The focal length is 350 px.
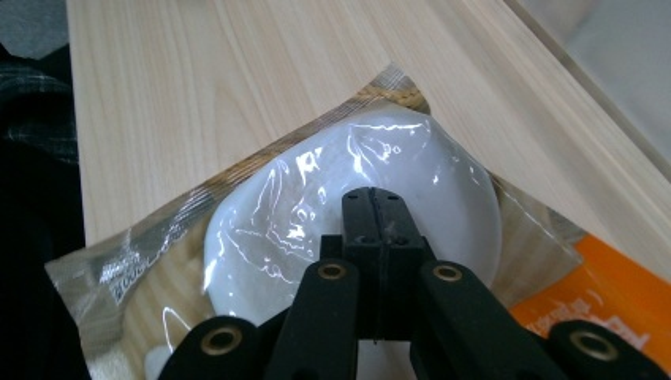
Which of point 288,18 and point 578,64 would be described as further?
point 288,18

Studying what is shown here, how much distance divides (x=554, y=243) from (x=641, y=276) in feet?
0.076

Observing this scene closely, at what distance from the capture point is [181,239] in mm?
115

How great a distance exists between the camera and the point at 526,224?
100 millimetres

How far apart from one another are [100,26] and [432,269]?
0.689 ft

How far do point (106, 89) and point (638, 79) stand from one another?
21.9 cm

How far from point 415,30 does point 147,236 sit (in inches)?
5.60

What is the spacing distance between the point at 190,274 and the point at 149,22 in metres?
0.144

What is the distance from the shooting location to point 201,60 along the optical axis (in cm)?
16.6

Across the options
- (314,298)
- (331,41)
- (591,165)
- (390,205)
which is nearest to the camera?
(314,298)

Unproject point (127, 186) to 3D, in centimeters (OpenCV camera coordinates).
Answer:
(-8.7, -0.2, 14.3)

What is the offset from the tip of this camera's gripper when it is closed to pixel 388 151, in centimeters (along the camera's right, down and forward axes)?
(0.9, -1.9, 0.1)

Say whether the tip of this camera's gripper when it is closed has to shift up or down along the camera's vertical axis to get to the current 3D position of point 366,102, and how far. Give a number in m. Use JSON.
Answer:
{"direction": "up", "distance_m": 0.044}

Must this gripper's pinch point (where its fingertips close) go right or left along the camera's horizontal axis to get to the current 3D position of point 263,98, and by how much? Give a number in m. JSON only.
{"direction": "left", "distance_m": 0.041}

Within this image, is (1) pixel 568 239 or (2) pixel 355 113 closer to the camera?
(1) pixel 568 239

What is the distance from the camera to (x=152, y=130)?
6.02 inches

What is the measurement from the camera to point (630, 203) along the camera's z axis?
12.2 centimetres

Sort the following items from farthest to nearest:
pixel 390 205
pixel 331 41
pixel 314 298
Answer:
pixel 331 41
pixel 390 205
pixel 314 298

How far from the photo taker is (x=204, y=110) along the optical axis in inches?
6.08

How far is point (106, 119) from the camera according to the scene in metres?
0.157

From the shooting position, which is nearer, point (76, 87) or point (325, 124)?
point (325, 124)

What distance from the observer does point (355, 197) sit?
0.098 m

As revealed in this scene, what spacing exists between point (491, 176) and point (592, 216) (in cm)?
4.2

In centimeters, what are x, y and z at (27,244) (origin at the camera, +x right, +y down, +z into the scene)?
(-19.2, 3.4, 21.4)

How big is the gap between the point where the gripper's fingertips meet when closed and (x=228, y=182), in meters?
0.052

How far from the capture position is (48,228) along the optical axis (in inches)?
8.95

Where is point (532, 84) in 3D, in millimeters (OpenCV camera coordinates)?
(83, -44, 144)
